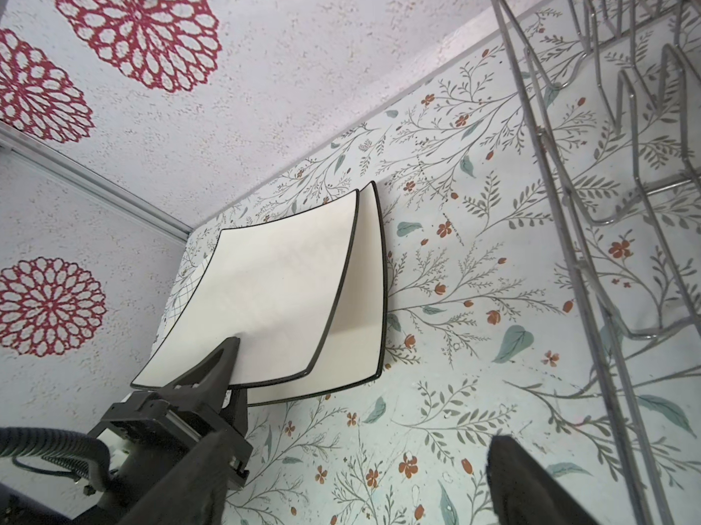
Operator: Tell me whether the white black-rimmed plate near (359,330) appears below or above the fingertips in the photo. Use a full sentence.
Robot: In the photo, the white black-rimmed plate near (359,330) is above the fingertips.
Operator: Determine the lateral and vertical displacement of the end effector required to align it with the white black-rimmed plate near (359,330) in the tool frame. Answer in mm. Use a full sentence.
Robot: The sideways and vertical offset from the gripper's axis to the white black-rimmed plate near (359,330) is 2 millimeters right and 127 millimeters down.
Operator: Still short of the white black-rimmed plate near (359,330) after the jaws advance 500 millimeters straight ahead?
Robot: No.
